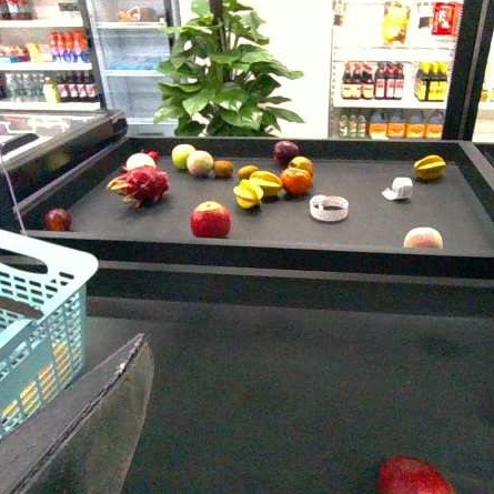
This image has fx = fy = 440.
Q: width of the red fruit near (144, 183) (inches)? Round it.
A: About 4 in.
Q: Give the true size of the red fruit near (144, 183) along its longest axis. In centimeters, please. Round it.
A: It's 13 cm long.
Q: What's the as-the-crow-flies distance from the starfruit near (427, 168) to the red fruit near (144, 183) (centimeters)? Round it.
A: roughly 81 cm
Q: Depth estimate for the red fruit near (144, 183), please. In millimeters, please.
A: The camera is 1157 mm from the red fruit near (144, 183).
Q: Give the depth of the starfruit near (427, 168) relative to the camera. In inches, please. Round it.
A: Roughly 52 in.
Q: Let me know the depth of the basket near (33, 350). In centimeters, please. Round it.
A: Around 52 cm.
